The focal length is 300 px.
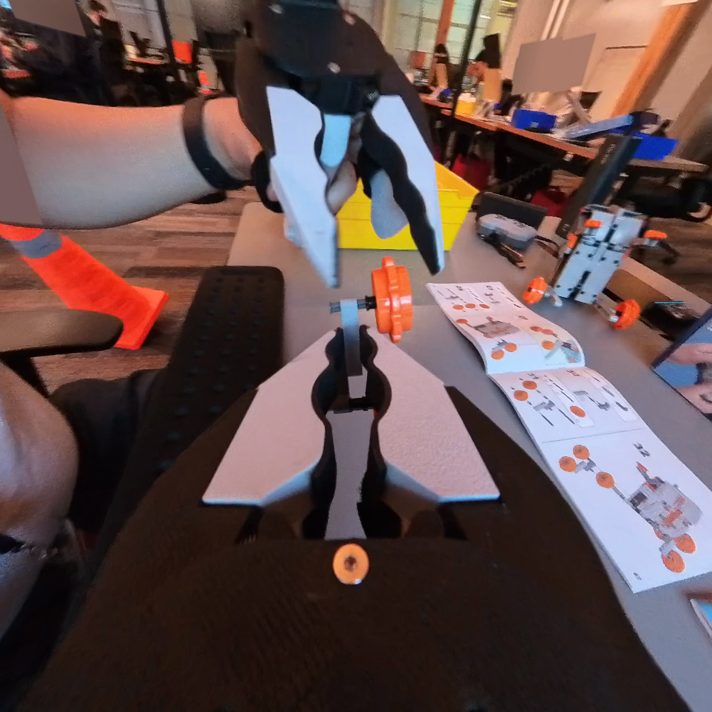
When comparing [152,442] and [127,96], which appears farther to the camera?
[127,96]

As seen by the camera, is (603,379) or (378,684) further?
(603,379)

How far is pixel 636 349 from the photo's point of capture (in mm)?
373

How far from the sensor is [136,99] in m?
2.755

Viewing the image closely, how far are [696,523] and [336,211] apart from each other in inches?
13.84

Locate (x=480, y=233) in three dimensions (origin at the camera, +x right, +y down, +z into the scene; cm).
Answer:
(24.7, -24.4, 59.2)

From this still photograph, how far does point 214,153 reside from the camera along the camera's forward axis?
0.772ft

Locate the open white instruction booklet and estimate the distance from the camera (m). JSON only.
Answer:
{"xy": [559, 416], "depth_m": 0.277}

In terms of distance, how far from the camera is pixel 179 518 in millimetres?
61

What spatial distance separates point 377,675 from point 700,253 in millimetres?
4282

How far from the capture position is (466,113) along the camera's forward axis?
3.213 m

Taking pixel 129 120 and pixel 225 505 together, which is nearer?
pixel 225 505

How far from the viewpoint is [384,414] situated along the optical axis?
0.086m

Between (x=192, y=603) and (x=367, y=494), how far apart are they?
181 mm

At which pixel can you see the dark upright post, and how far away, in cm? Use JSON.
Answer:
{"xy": [601, 173], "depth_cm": 55.7}

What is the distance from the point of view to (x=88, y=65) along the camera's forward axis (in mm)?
2143

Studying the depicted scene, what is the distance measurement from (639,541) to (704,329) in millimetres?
235

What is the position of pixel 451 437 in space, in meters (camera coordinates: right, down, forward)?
(0.025, 0.021, 0.078)

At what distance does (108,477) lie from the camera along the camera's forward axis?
0.326m
